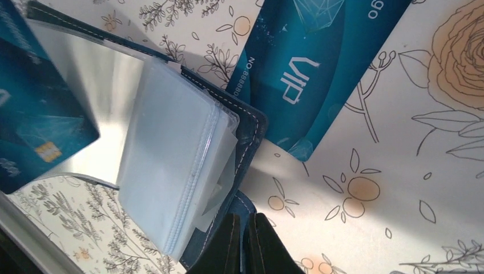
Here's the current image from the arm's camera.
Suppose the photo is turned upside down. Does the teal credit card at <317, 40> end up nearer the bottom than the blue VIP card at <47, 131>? yes
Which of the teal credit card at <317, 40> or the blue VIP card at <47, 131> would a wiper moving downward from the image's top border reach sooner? the teal credit card
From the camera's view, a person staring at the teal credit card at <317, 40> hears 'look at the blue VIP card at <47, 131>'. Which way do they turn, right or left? left
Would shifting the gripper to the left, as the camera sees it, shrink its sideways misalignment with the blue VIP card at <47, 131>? yes
